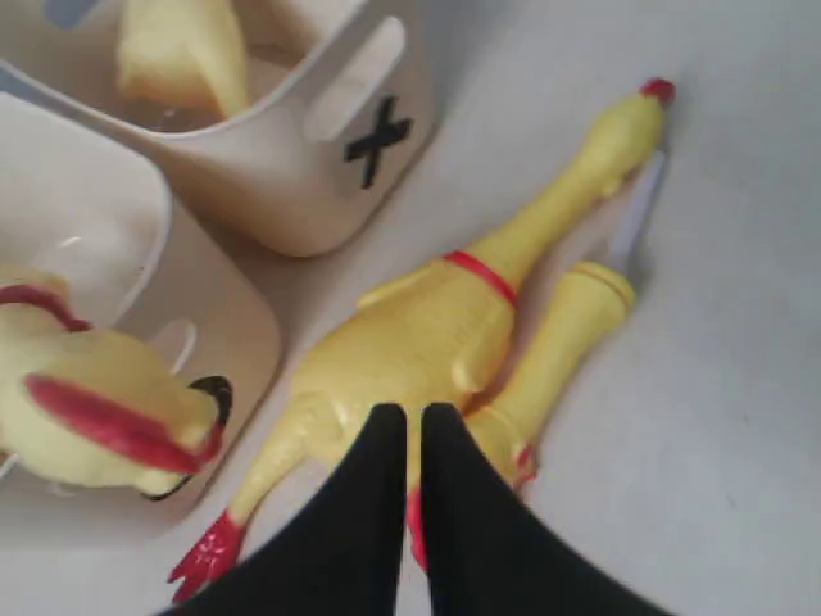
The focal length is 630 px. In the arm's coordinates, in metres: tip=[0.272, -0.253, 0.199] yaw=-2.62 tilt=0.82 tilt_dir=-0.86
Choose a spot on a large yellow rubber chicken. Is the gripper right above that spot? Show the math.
Large yellow rubber chicken: pixel (426, 340)
Where the gripper would land: (497, 527)
Gap right in the image ≈ -0.023 m
Gap up in the image ≈ 0.076 m
Image right, in the arm's axes = (cos(yaw), sin(yaw)) = (cos(-2.62), sin(-2.62)) = (-0.867, -0.498)
Image up, in the arm's axes = (-sin(yaw), cos(yaw)) = (0.498, -0.867)
Move = gap right × image right + gap up × image up = -0.023 × (-0.867, -0.498) + 0.076 × (0.498, -0.867) = (0.058, -0.054) m
New position = tip + move = (0.272, -0.253) + (0.058, -0.054) = (0.330, -0.307) m
Distance to move = √(0.058² + (-0.054)²) = 0.079 m
Lined up (within 0.02 m)? 0.079 ≥ 0.02, so no
